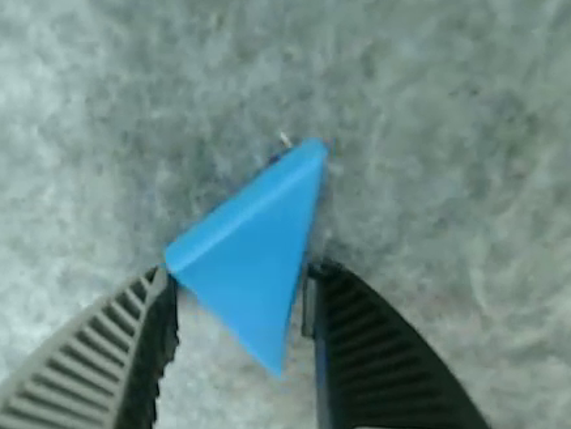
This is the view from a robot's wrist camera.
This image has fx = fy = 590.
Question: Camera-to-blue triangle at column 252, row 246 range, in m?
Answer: 0.108 m

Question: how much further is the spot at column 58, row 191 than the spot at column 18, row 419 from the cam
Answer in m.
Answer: 0.025 m

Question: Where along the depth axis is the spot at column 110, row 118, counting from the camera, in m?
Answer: 0.101 m

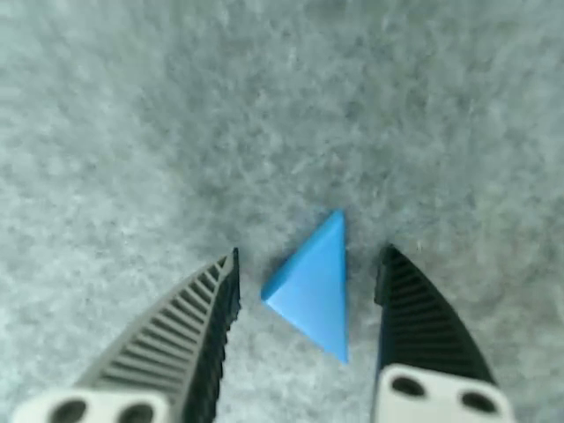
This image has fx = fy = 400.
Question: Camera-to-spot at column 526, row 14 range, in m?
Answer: 0.094 m

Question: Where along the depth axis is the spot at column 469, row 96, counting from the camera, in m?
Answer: 0.101 m

